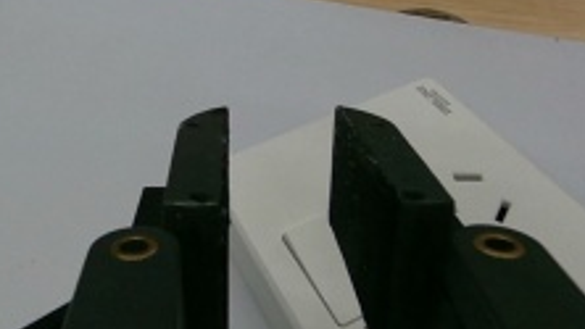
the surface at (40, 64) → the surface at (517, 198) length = 19.9 centimetres
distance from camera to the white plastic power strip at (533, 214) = 16.3 centimetres
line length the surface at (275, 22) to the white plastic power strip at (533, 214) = 14.7 centimetres
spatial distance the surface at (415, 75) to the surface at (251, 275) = 11.8 centimetres
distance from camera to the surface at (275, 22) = 26.3 centimetres
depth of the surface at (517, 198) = 16.6 centimetres
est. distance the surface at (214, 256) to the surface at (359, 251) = 2.9 centimetres
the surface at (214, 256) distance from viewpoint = 7.7 centimetres
